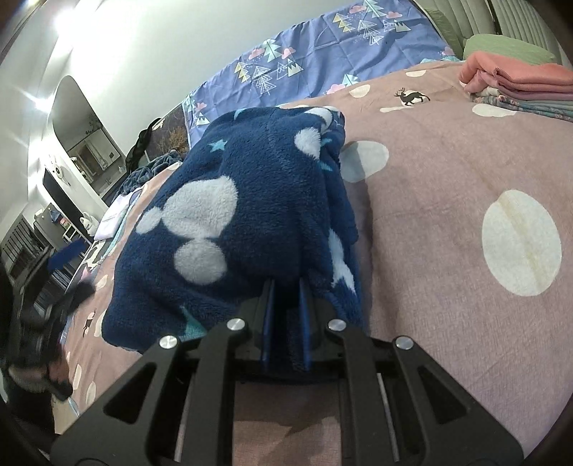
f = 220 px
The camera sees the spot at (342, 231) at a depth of 13.5 centimetres.
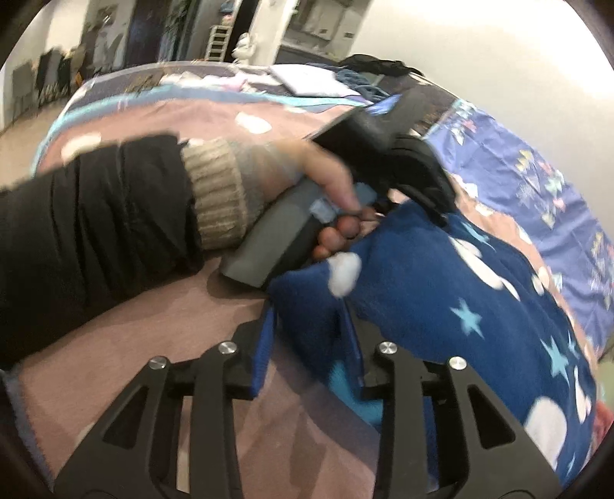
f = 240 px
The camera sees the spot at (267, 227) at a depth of 13.7 centimetres.
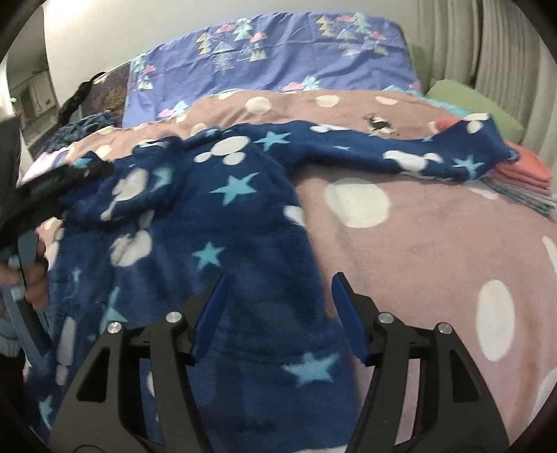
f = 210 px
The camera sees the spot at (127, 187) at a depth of 24.1 centimetres.
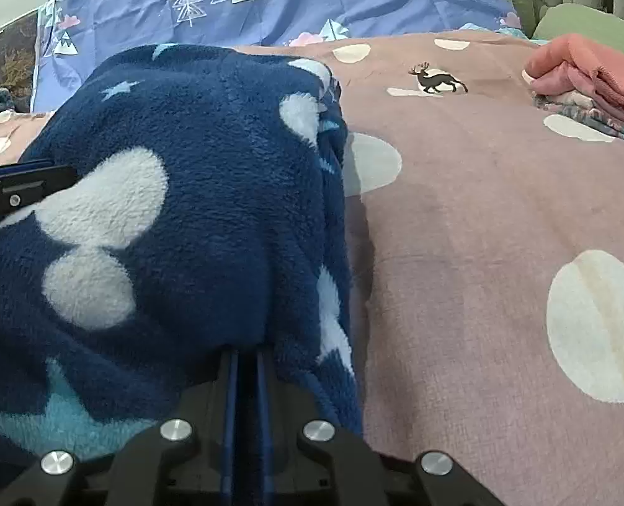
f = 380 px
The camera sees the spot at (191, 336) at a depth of 10.7 centimetres.
